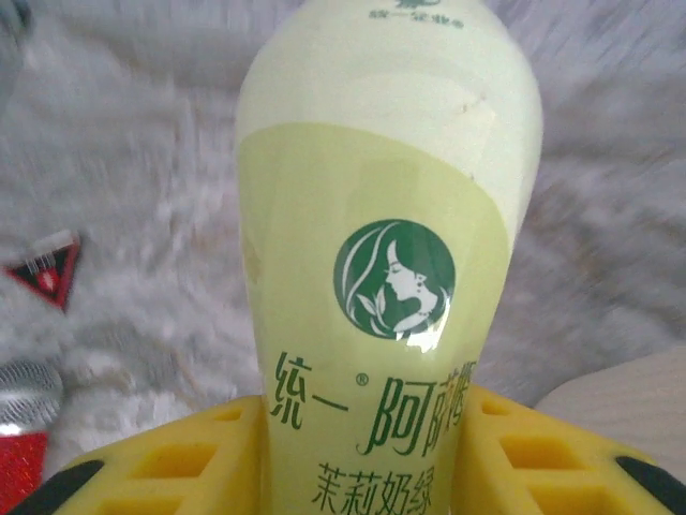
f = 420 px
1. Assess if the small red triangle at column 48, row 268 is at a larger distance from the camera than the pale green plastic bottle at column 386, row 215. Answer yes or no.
yes
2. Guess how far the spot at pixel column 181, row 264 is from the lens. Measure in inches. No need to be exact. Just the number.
14
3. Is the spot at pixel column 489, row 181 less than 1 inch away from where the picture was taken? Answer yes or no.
no
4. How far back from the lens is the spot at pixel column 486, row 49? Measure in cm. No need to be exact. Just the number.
6
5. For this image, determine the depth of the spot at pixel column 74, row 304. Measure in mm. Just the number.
330
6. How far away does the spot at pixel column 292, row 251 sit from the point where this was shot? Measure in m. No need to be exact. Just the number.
0.06
